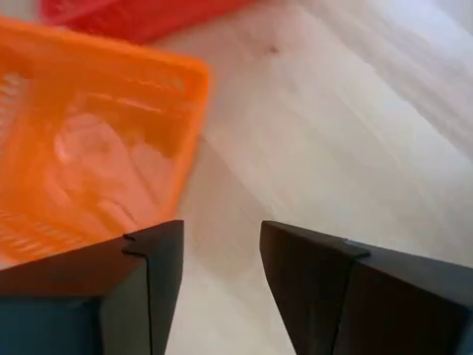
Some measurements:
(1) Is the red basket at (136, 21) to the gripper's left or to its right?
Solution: left
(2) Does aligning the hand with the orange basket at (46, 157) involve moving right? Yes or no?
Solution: no
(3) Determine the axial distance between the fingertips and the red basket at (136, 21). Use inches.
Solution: about 4.8 inches
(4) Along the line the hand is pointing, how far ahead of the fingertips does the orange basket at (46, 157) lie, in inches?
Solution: about 5.0 inches
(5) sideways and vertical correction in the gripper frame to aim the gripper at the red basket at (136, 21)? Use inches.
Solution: 1.8 inches to the left; 3.2 inches up
